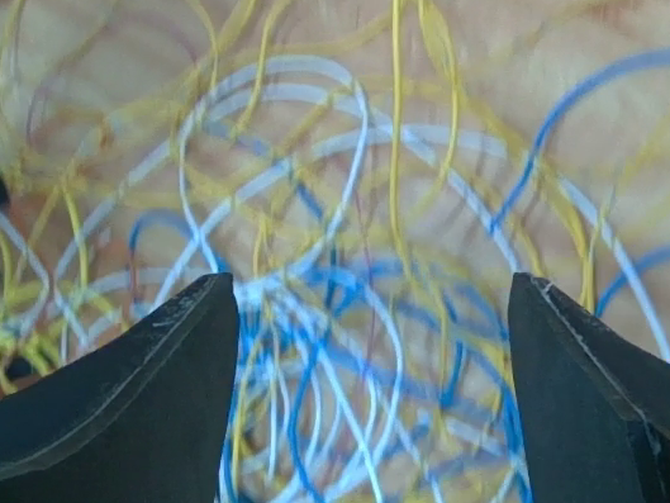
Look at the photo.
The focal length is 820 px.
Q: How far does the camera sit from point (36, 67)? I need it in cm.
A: 35.0
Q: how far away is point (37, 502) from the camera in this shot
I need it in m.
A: 0.067
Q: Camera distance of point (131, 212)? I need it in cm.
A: 32.0
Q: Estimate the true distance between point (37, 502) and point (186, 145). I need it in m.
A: 0.258
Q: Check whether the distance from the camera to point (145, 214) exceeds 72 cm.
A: No.
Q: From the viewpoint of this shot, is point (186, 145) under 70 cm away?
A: Yes.
